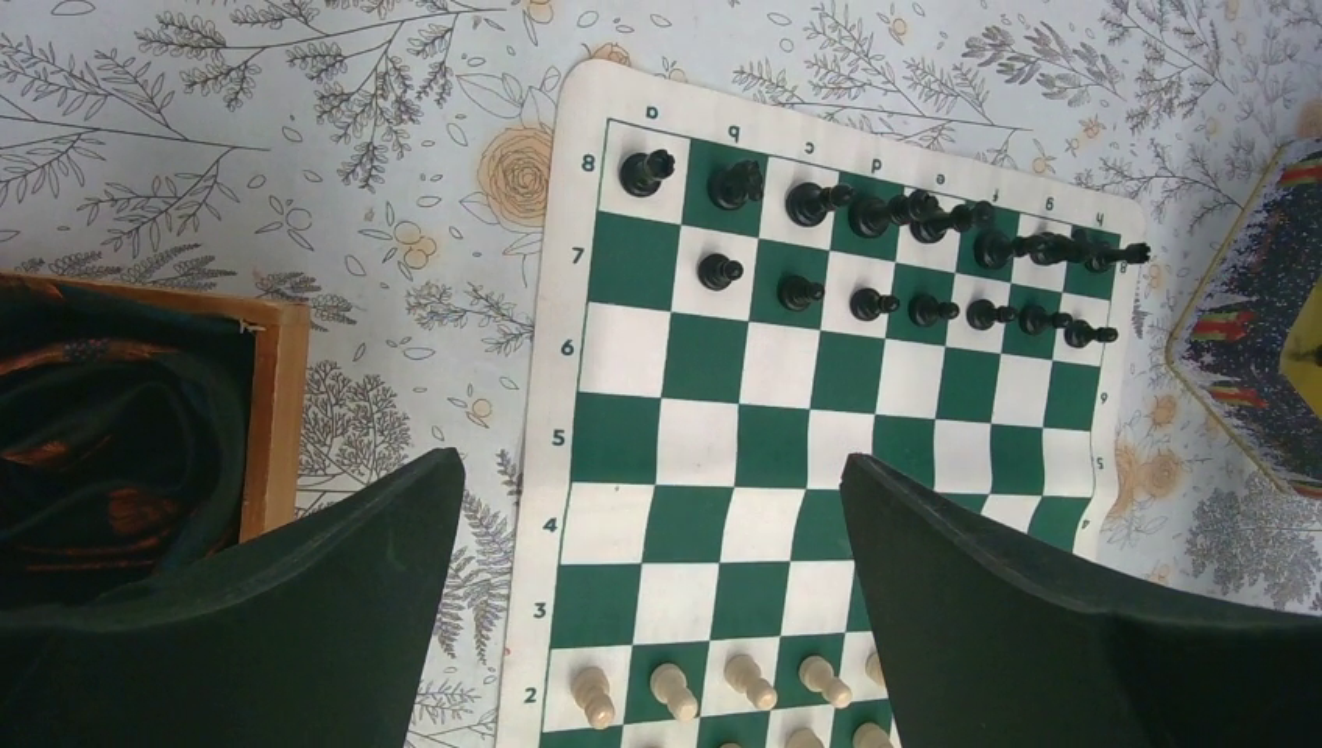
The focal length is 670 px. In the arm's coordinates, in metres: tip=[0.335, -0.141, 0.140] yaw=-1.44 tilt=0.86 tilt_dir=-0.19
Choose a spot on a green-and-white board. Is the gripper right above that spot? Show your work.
Green-and-white board: at (702, 437)
Spot straight below the gripper: (546, 406)
Gap right in the picture ~ 0.069 m
Gap up in the picture ~ -0.015 m
Picture right, in the arm's axes = (cos(yaw), sin(yaw)) = (cos(-1.44), sin(-1.44)) = (0.130, -0.991)
Picture up, in the arm's axes = (-sin(yaw), cos(yaw)) = (0.991, 0.130)
Move = gap right * picture right + gap up * picture up = 0.069 * (0.130, -0.991) + (-0.015) * (0.991, 0.130) = (-0.006, -0.070) m
New position = tip + move = (0.335, -0.141) + (-0.006, -0.070) = (0.329, -0.211) m
Distance to move = sqrt((-0.006)**2 + (-0.070)**2) = 0.070 m
Lined up (within 0.02 m)? 0.070 >= 0.02, so no
